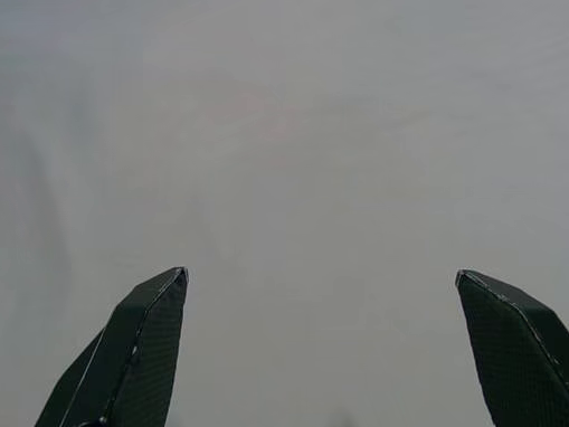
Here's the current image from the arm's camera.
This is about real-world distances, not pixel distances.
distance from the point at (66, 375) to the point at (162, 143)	28.4 centimeters
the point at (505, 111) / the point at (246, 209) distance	20.6 centimeters
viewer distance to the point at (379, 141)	31.1 centimeters
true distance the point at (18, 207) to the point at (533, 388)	30.7 centimeters
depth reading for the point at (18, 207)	29.2 centimeters
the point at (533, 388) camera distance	7.5 centimeters
